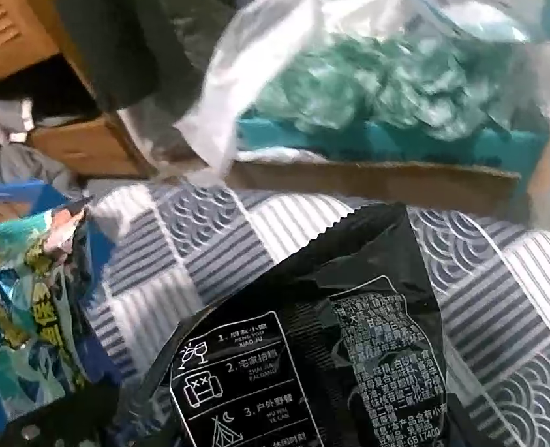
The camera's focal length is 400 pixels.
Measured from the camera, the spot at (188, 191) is 381 mm away.
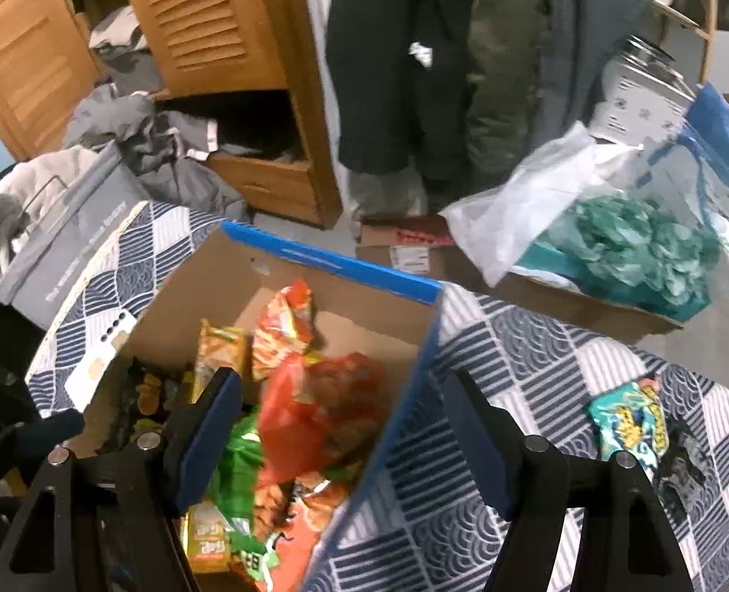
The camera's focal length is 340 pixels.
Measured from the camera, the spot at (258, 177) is 815 mm away.
